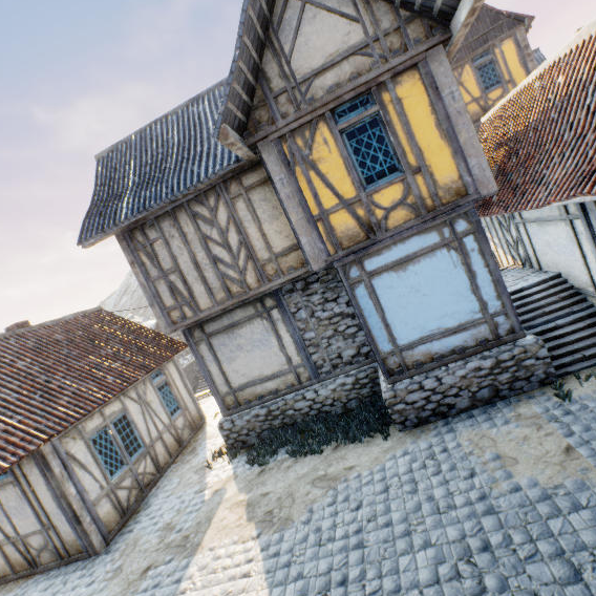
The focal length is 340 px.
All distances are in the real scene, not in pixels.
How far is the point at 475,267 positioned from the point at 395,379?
2934 mm

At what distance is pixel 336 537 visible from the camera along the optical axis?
5601mm

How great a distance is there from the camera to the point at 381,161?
6778mm

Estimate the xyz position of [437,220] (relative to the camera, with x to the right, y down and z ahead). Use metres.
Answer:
(2.82, -1.57, 6.70)

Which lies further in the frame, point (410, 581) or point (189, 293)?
point (189, 293)

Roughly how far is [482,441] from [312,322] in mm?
4669

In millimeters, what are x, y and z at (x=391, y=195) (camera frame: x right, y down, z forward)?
(1954, -2131, 6869)

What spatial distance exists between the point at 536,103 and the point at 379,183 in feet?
17.9

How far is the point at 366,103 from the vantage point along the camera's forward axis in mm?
6617

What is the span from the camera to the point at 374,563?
16.0 ft

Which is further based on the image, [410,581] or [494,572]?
[410,581]

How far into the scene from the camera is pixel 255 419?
9779mm

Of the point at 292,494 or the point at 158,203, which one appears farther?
the point at 158,203

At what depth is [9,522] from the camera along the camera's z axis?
8.42 meters

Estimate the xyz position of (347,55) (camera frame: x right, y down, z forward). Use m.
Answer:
(0.98, -4.78, 6.43)

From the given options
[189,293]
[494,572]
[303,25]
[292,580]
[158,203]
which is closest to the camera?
[494,572]

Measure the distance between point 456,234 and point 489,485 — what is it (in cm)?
444

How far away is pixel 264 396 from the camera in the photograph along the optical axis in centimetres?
983

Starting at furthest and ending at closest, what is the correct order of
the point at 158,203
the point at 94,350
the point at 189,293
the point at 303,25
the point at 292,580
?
1. the point at 94,350
2. the point at 189,293
3. the point at 158,203
4. the point at 303,25
5. the point at 292,580

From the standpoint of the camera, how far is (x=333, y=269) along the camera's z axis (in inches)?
347

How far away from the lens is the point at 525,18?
1487 cm

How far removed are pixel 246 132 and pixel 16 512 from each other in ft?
34.1

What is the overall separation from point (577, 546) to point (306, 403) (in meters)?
6.26
